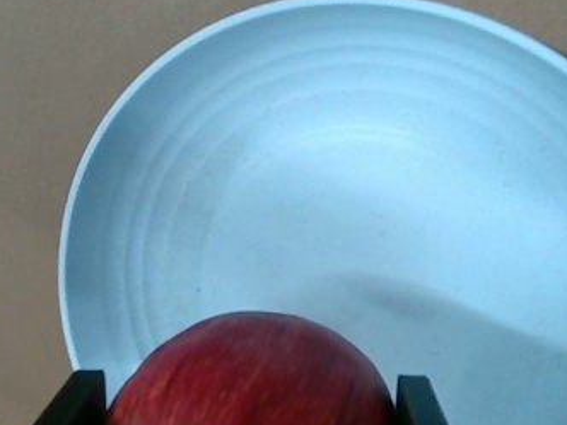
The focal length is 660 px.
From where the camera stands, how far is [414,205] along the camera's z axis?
0.645ft

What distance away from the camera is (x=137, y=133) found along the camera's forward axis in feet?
0.69

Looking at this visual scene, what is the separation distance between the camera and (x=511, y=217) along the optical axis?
18.6 centimetres

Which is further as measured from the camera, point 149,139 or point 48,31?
point 48,31

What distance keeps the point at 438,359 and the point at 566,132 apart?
0.262ft

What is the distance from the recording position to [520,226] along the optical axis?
186 mm

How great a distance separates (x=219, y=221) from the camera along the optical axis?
0.22m

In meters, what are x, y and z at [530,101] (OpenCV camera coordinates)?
(0.064, -0.029, 0.170)

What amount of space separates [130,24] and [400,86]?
0.317ft

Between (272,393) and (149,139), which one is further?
(149,139)

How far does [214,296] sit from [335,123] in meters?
0.07

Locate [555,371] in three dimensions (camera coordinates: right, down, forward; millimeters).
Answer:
(79, 46, 193)

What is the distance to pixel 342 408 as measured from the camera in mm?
133

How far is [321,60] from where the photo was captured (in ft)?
0.62

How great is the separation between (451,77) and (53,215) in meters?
0.16

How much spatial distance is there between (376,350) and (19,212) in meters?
0.15

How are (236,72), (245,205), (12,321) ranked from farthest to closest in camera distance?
1. (12,321)
2. (245,205)
3. (236,72)

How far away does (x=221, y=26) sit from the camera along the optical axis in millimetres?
186

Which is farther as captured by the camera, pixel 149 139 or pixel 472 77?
pixel 149 139

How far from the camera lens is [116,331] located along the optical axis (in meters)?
0.24

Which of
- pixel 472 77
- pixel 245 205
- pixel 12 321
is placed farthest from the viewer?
pixel 12 321

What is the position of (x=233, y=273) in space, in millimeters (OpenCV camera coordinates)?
(-17, 21, 226)

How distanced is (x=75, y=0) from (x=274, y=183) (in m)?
0.10
